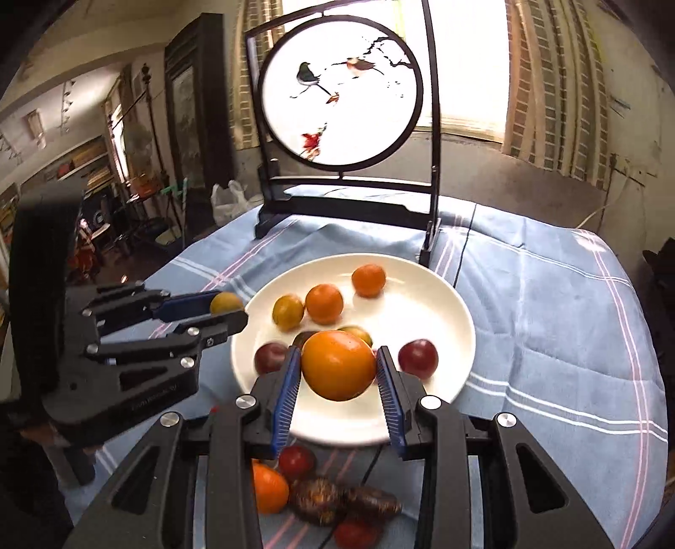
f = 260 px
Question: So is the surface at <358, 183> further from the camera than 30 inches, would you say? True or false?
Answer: False

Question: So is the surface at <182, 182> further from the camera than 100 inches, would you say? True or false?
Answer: False

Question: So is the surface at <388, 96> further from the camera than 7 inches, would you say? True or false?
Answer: True

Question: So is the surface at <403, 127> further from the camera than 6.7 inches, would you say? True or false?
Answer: True

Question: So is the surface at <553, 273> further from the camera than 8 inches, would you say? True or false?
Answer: True

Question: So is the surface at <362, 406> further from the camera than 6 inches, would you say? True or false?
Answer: True

